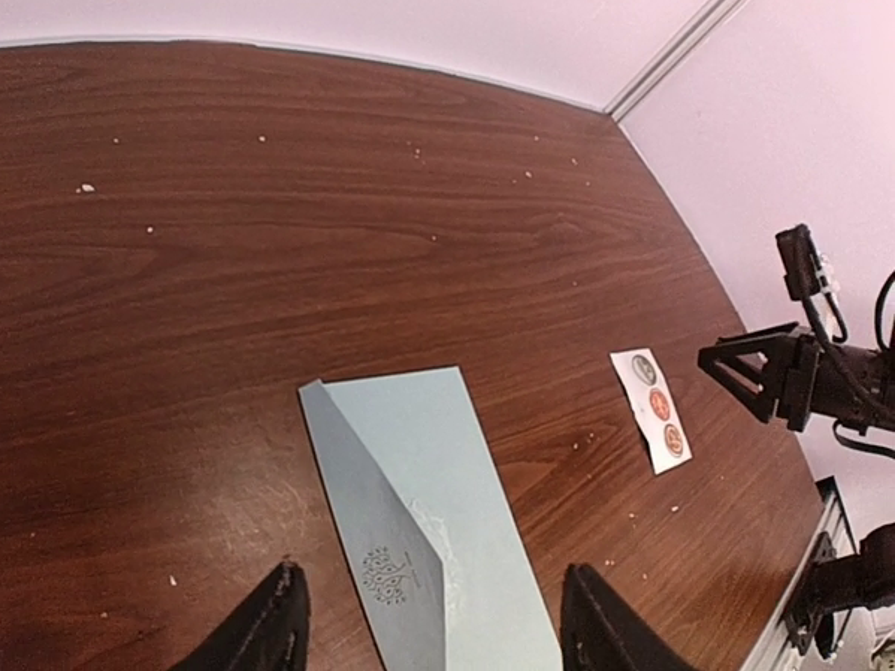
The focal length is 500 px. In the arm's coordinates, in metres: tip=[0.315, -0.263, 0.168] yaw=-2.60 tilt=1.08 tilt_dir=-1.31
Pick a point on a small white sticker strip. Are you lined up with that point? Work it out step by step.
Small white sticker strip: at (641, 374)
Going straight down, the gripper lands at: (278, 600)
Offset right in the picture ≈ 0.298 m
Offset up in the picture ≈ 0.201 m
Picture right, in the arm's axes = (cos(yaw), sin(yaw)) = (cos(-2.60), sin(-2.60)) = (-0.857, -0.516)
Picture up, in the arm's axes = (-sin(yaw), cos(yaw)) = (0.516, -0.857)
Move = offset right × picture right + offset up × picture up = 0.298 × (-0.857, -0.516) + 0.201 × (0.516, -0.857) = (-0.152, -0.326) m
Goal = tip + move = (0.315, -0.263) + (-0.152, -0.326) = (0.163, -0.589) m
Length of the move = √((-0.152)² + (-0.326)²) = 0.360 m
Lined up (within 0.02 m)? 0.360 ≥ 0.02, so no
